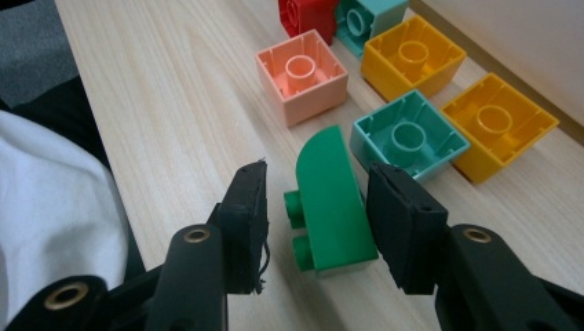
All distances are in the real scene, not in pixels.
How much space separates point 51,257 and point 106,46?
0.123 m

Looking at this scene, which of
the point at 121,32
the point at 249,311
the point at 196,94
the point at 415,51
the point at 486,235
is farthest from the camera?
the point at 121,32

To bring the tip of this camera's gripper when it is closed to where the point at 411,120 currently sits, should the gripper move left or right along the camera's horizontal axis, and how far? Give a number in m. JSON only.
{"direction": "right", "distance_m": 0.043}

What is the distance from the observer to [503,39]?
0.133 m

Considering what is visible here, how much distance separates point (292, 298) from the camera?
0.371ft

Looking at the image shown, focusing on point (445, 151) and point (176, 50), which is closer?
point (445, 151)

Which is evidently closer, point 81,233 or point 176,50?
point 81,233

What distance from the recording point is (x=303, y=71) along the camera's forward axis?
138 millimetres

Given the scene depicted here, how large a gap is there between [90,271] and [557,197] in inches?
8.16

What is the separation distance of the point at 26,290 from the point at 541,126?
0.218 meters

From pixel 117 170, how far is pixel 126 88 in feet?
0.164

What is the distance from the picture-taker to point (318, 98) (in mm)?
132

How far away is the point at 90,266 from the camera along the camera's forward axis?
0.459 feet

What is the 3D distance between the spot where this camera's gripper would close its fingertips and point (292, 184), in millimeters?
22

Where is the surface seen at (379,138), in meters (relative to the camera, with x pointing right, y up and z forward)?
(0.039, 0.012, 0.132)

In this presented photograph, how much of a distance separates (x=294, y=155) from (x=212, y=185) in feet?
0.130

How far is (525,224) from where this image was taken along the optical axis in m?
0.119

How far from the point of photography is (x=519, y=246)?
115mm

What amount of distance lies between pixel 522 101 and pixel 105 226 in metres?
0.197

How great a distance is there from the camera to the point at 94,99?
0.162 m

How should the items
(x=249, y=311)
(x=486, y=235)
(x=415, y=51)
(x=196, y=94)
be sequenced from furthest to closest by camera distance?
(x=196, y=94) → (x=415, y=51) → (x=249, y=311) → (x=486, y=235)

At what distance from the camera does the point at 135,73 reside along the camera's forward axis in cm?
16.8

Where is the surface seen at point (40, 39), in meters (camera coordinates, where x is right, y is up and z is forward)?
(-0.925, 0.464, 1.096)

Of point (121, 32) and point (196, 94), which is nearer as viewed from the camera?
point (196, 94)

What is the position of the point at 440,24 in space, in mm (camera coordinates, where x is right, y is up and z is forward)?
(83, 78, 165)

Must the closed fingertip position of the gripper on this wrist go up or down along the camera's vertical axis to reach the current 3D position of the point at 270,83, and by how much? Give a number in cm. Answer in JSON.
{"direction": "up", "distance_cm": 4.2}

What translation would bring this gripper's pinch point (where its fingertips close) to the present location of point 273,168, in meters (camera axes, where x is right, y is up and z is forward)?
(-0.017, 0.005, 0.025)
